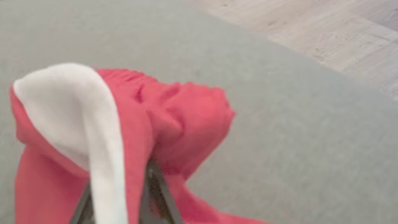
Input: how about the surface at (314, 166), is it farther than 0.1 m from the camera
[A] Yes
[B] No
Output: [A] Yes
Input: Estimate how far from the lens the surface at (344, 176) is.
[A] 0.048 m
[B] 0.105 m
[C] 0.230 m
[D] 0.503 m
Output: [C] 0.230 m
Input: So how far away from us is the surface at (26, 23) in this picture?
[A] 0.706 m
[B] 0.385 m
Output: [B] 0.385 m
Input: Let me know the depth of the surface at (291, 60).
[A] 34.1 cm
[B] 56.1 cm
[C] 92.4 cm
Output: [A] 34.1 cm
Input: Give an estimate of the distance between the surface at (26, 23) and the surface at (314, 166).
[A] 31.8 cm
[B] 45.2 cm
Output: [A] 31.8 cm
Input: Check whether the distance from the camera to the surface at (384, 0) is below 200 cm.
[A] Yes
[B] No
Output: [A] Yes
